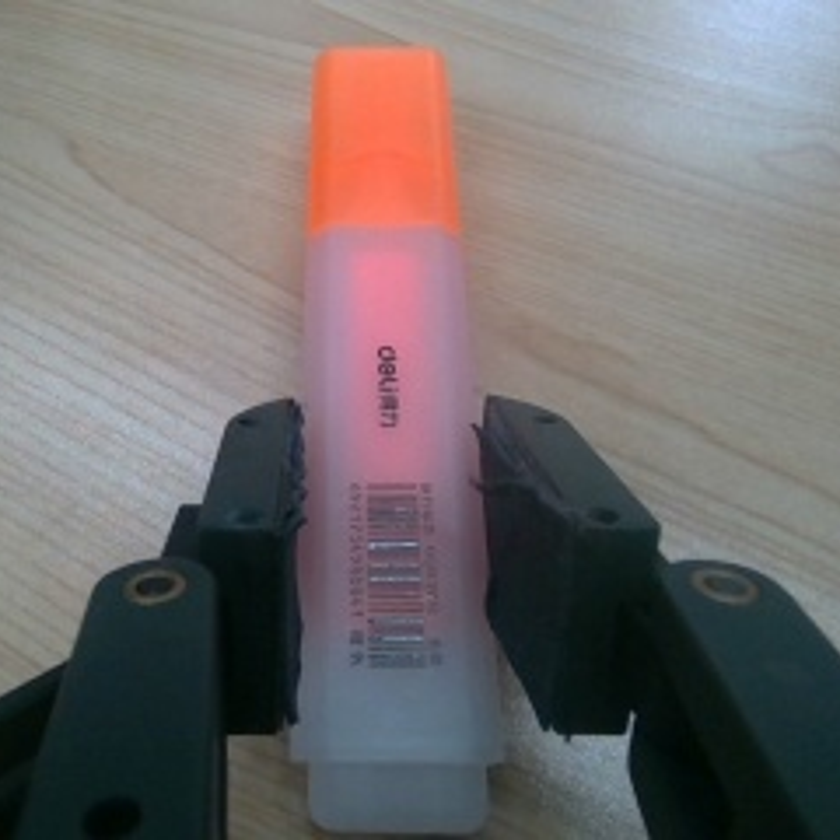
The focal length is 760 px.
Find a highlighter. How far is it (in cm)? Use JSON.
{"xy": [393, 740], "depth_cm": 8.6}
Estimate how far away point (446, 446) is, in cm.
8.5
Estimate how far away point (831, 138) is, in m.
0.143
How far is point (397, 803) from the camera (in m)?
0.087
